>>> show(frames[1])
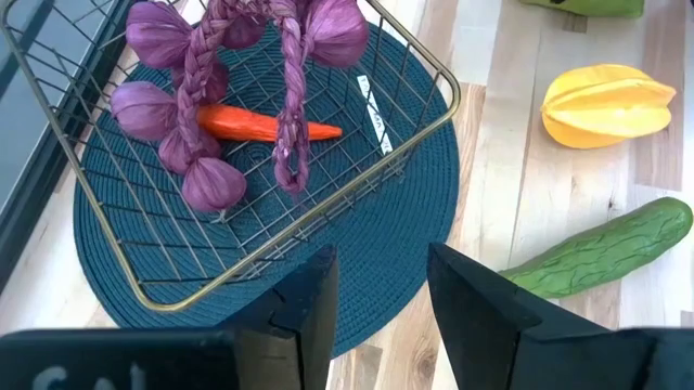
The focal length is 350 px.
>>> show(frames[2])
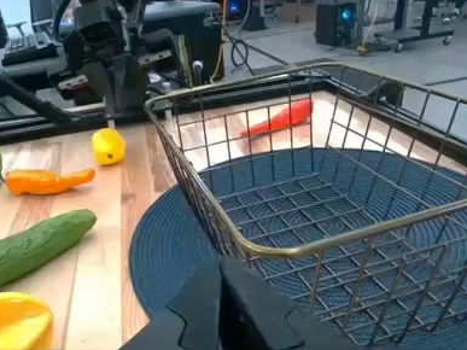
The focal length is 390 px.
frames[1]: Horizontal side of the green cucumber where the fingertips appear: left
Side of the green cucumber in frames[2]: left.
